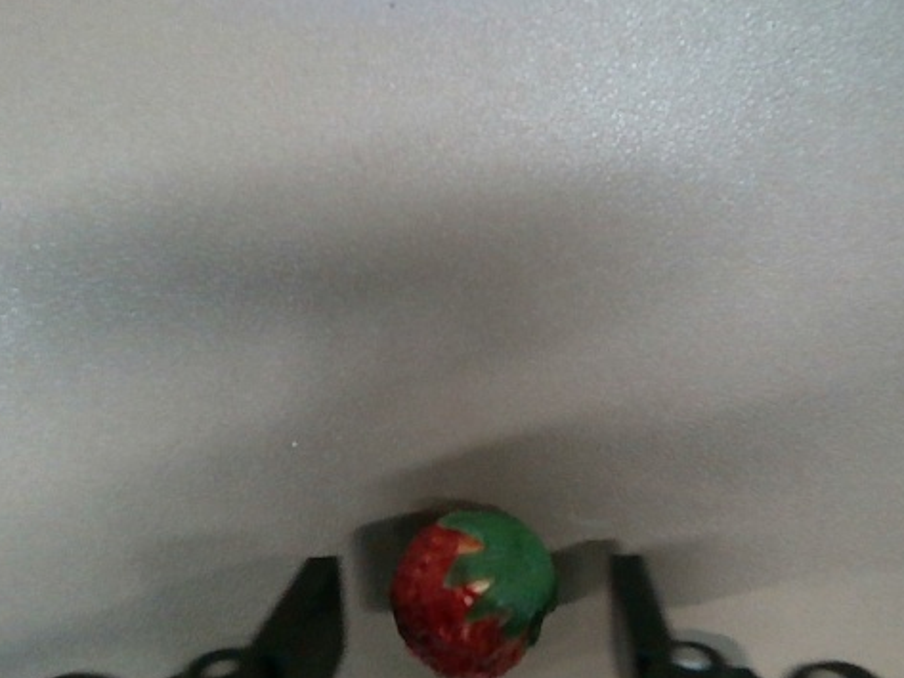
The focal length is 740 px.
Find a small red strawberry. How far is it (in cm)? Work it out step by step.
Pixel: (474, 587)
Edges: (417, 656), (527, 529)
Apparent size = sqrt((527 - 417)^2 + (656 - 529)^2) = 168 px
Physical size ≈ 3.2 cm
Distance from the camera = focal length * physical size / apparent size = 740 * 3.2 / 168 = 14.1 cm
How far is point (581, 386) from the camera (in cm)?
15.1
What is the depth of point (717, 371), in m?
0.150
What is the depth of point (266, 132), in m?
0.139
